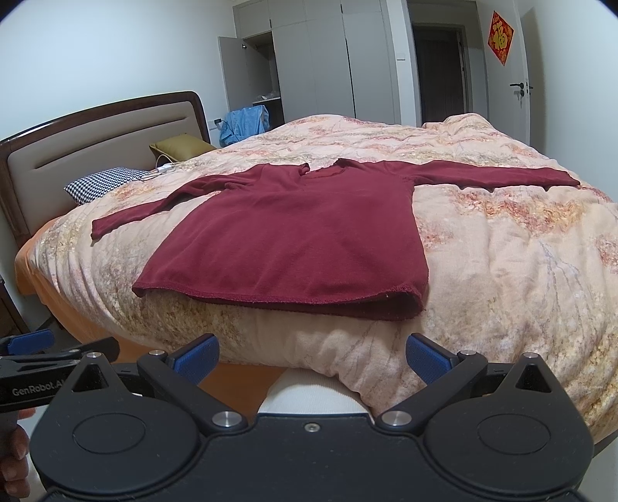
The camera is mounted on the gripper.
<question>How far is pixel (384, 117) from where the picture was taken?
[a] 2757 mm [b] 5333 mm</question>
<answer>a</answer>
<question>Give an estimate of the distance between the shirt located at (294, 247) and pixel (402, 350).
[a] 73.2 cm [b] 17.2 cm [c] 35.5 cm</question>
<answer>b</answer>
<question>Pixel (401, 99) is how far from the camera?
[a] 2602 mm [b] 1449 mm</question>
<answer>a</answer>
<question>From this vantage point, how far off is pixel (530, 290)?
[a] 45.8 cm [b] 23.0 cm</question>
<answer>b</answer>
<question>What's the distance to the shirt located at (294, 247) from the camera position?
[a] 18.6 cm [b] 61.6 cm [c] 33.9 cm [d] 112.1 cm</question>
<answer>c</answer>
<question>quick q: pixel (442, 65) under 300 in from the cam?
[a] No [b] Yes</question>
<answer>b</answer>
